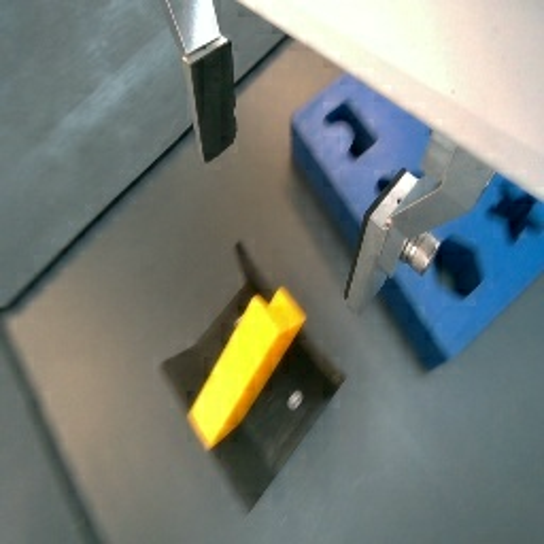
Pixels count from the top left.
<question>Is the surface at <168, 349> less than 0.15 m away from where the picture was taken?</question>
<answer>Nope.</answer>
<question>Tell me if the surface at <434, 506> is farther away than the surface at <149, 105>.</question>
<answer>Nope.</answer>
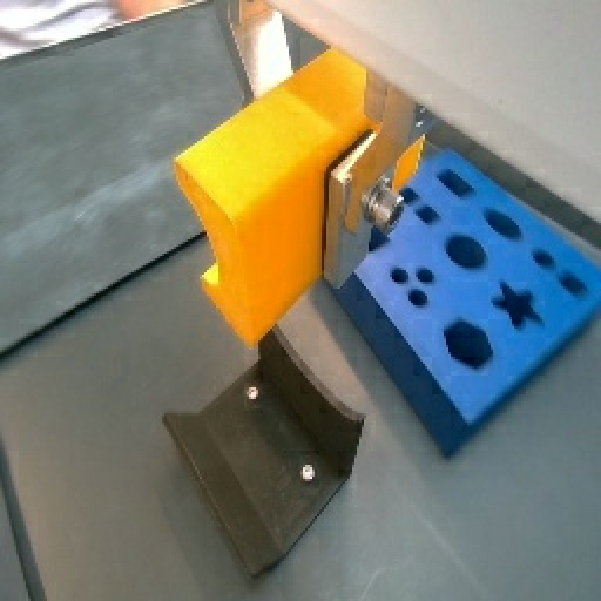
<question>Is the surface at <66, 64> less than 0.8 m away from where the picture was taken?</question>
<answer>Yep.</answer>
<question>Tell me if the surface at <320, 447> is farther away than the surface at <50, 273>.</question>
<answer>Nope.</answer>
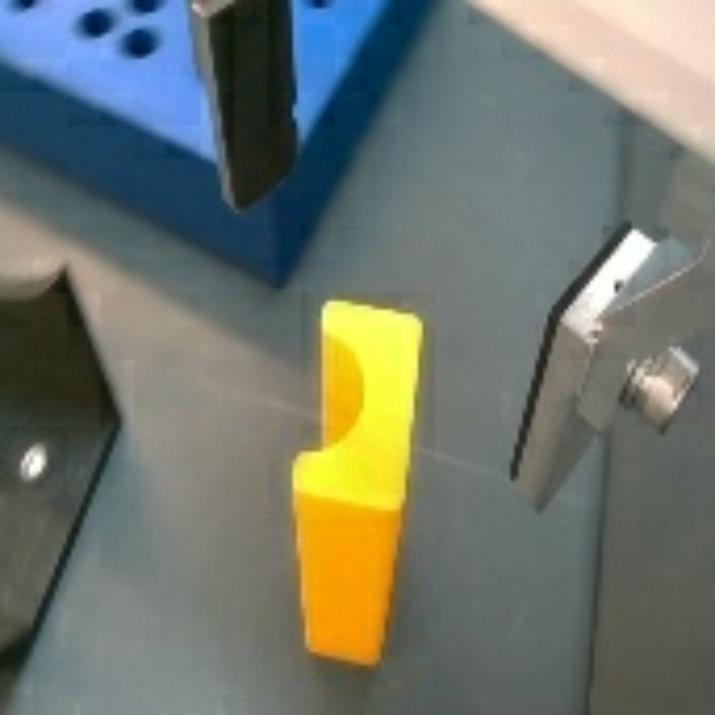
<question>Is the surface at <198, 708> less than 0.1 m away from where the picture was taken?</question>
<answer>Nope.</answer>
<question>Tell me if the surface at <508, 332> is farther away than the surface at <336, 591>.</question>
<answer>Yep.</answer>
